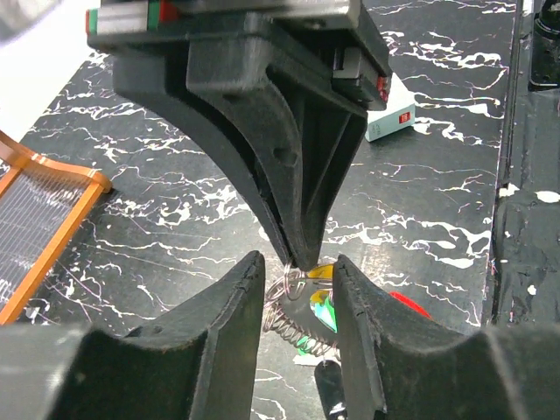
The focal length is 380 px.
Which one is less deep in the scene, the spot at pixel (53, 306) or the spot at pixel (348, 67)? Answer in a sentence.
The spot at pixel (348, 67) is closer.
Which is the more faraway one, the spot at pixel (235, 325) or the spot at pixel (188, 240)? Answer in a sentence.
The farther one is the spot at pixel (188, 240).
What distance is the spot at pixel (530, 164) from the camera at in cm? Tell me briefly.
Around 33.8 centimeters.
I want to know how far the spot at pixel (188, 240) is from the spot at pixel (147, 302). Report lengths in cm. Answer in a sentence.
That's roughly 7.5 centimeters.
At what distance from the camera does the spot at pixel (147, 302) appear in cm? Tell me briefly.
Maybe 39.1 centimeters.
Find the depth of the spot at pixel (509, 21). Report lengths in cm. Answer in a sentence.
It's roughly 43.8 centimeters from the lens.
Distance of the spot at pixel (348, 67) relative to the spot at pixel (235, 325) in cm? Tell me briefly.
Straight line: 9.0 centimeters.
